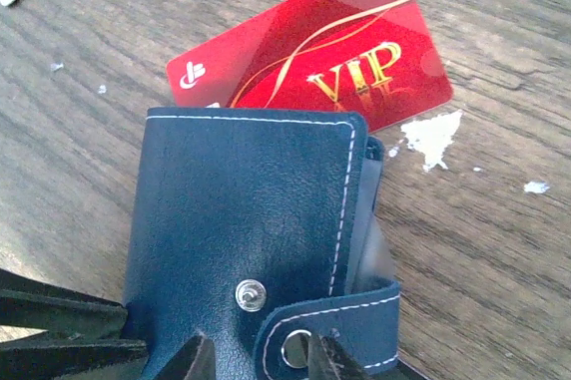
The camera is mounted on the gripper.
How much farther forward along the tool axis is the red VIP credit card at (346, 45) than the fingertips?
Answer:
roughly 0.07 m
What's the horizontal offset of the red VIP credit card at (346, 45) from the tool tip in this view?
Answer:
right: 0.03 m
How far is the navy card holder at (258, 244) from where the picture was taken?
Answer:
roughly 0.11 m
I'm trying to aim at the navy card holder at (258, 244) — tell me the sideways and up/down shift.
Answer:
left: 0.00 m and up: 0.02 m
